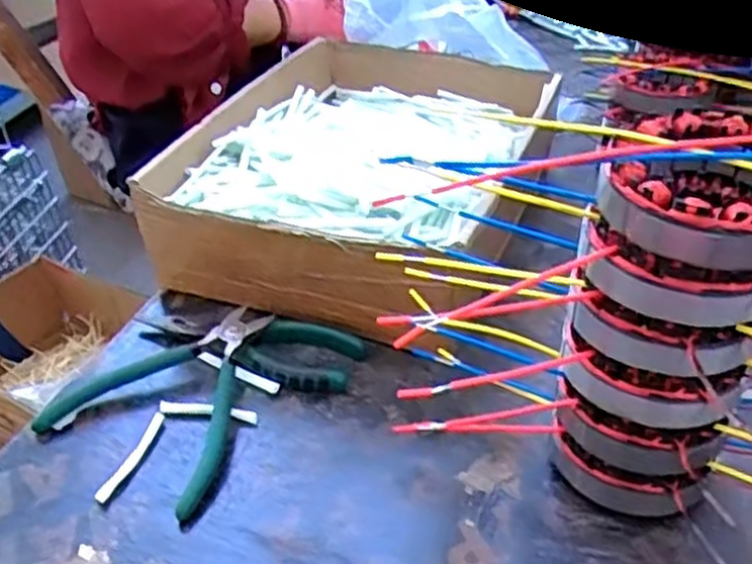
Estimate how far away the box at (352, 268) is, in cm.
62.9
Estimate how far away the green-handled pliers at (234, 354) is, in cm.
48.8
